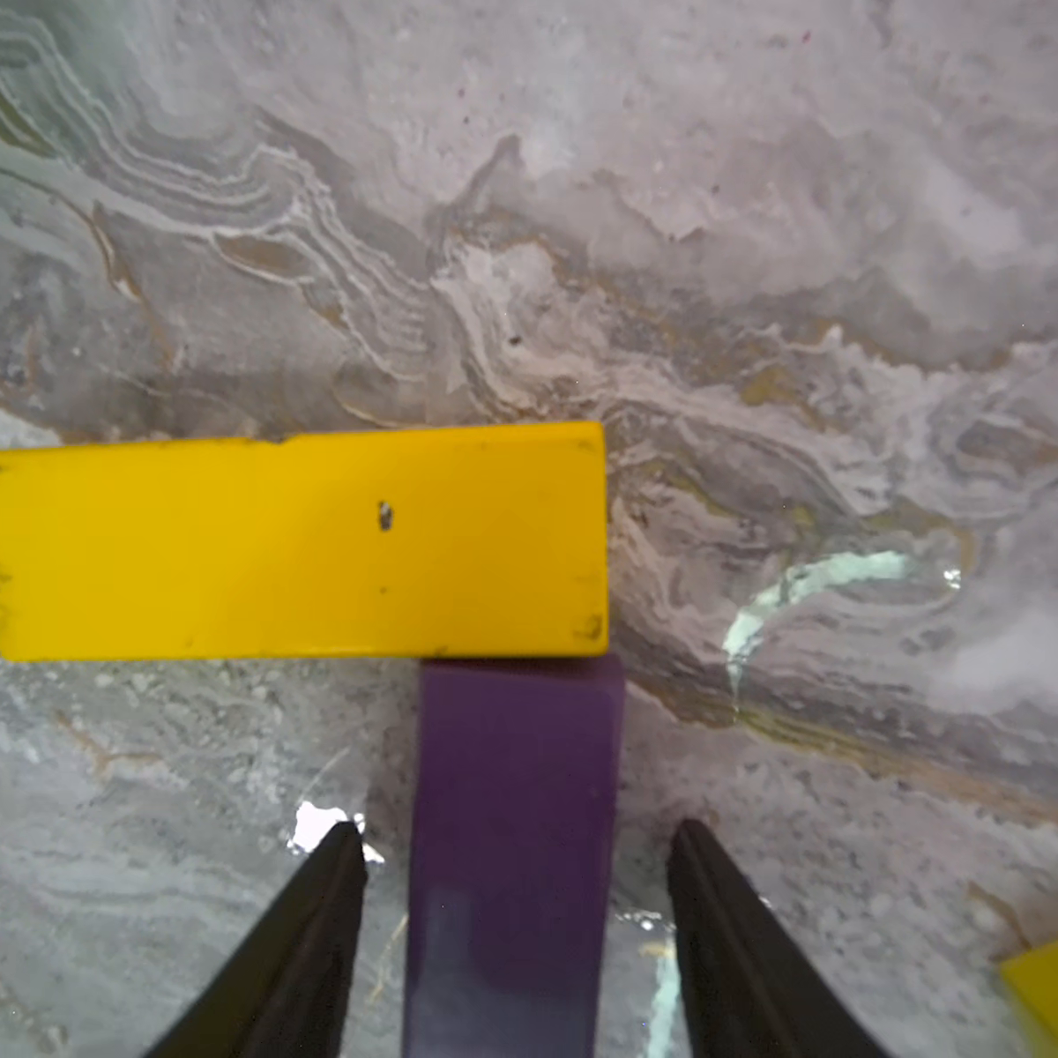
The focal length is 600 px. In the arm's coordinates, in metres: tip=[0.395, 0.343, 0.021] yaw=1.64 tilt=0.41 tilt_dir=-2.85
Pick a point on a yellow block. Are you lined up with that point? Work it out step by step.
Yellow block: at (400, 541)
Where the gripper would land: (513, 857)
Offset right in the image ≈ -0.015 m
Offset up in the image ≈ 0.048 m
Image right, in the arm's axes = (cos(yaw), sin(yaw)) = (cos(1.64), sin(1.64)) = (-0.069, 0.998)
Image up, in the arm's axes = (-sin(yaw), cos(yaw)) = (-0.998, -0.069)
Move = offset right × image right + offset up × image up = -0.015 × (-0.069, 0.998) + 0.048 × (-0.998, -0.069) = (-0.047, -0.018) m
Goal = tip + move = (0.395, 0.343) + (-0.047, -0.018) = (0.348, 0.325) m
Length of the move = √((-0.047)² + (-0.018)²) = 0.050 m
Lined up (within 0.02 m)? 0.050 ≥ 0.02, so no
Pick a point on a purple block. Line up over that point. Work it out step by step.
Purple block: at (518, 721)
Where the gripper would land: (513, 857)
Offset right in the image ≈ 0.001 m
Offset up in the image ≈ 0.025 m
Image right, in the arm's axes = (cos(yaw), sin(yaw)) = (cos(1.64), sin(1.64)) = (-0.069, 0.998)
Image up, in the arm's axes = (-sin(yaw), cos(yaw)) = (-0.998, -0.069)
Move = offset right × image right + offset up × image up = 0.001 × (-0.069, 0.998) + 0.025 × (-0.998, -0.069) = (-0.025, -0.001) m
Goal = tip + move = (0.395, 0.343) + (-0.025, -0.001) = (0.370, 0.342) m
Length of the move = √((-0.025)² + (-0.001)²) = 0.025 m
Lined up before the move (within 0.02 m)? 0.025 ≥ 0.02, so no
